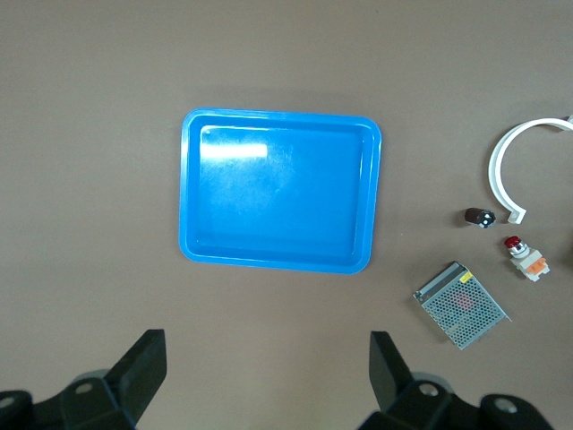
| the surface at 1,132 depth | 0.627 m |
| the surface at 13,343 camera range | 0.678 m |
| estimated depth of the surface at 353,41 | 0.580 m |
